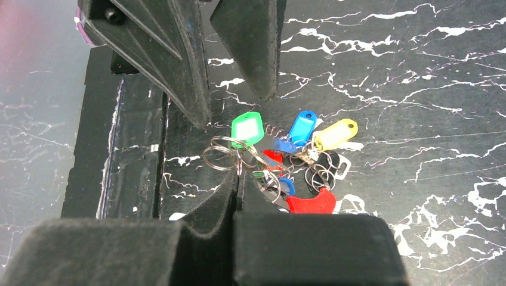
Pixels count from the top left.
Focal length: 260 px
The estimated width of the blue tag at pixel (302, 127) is 2.2 cm.
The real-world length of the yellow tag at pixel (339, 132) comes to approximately 4.9 cm.
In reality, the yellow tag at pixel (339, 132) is 2.2 cm wide.
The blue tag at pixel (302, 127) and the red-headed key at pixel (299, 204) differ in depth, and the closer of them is the red-headed key.
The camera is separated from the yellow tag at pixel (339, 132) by 27.3 cm.
